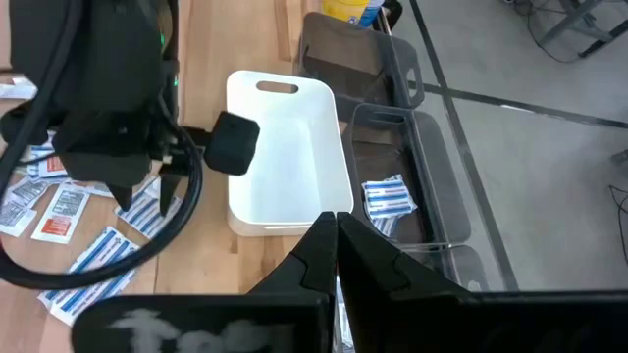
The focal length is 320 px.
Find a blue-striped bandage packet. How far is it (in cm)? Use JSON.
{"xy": [142, 216], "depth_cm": 35.8}
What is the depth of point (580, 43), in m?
3.155
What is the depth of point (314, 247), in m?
0.077
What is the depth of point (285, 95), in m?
0.437
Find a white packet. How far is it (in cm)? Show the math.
Position in the image: (64, 211)
Edges: (49, 240), (77, 187)
Apparent size = √((77 − 49)² + (240 − 187)²) = 60 px
Real size ≈ 5.9 cm
Depth = focal length × real size / apparent size = 320 × 5.9 / 60 = 31.5 cm
